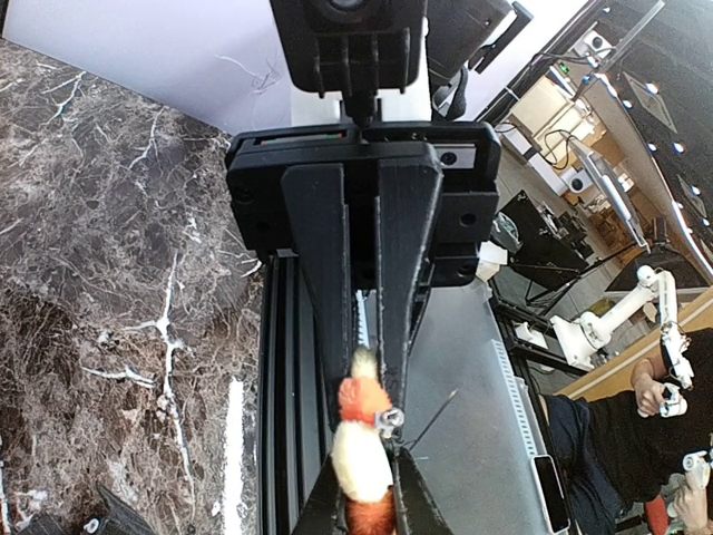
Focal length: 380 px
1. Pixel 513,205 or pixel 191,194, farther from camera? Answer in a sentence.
Pixel 513,205 is farther.
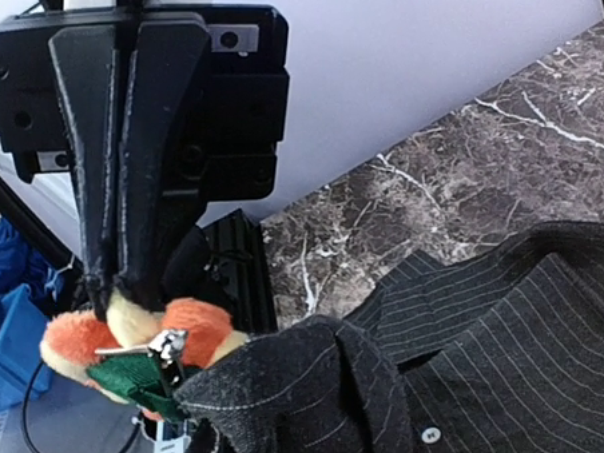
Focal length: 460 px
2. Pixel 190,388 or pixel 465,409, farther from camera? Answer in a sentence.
Pixel 465,409 is farther.
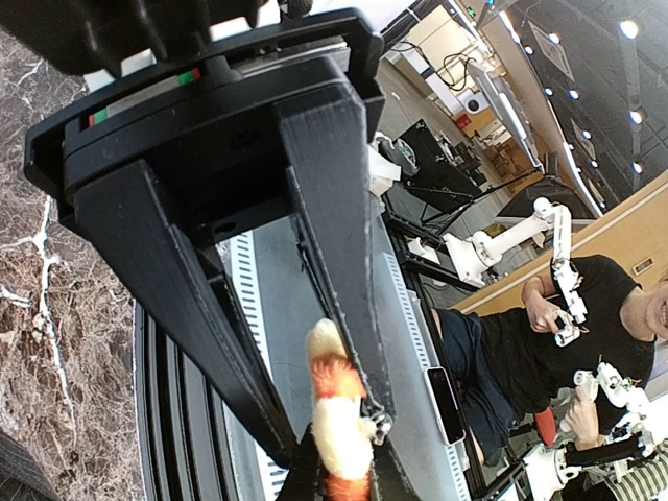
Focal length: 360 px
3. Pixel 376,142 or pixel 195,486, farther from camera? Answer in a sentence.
Pixel 376,142 is farther.
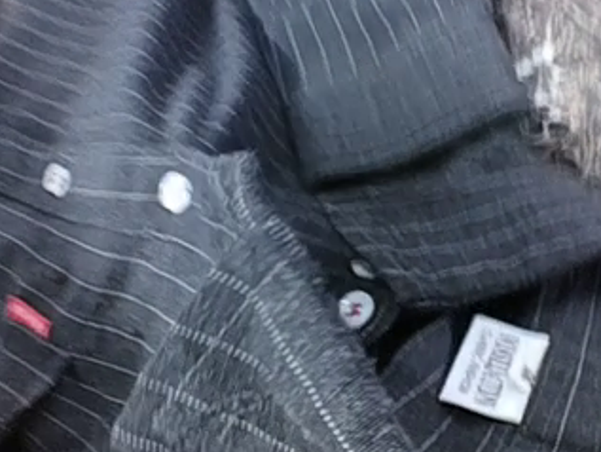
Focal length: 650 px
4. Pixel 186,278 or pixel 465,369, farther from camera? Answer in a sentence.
Pixel 186,278 is farther.
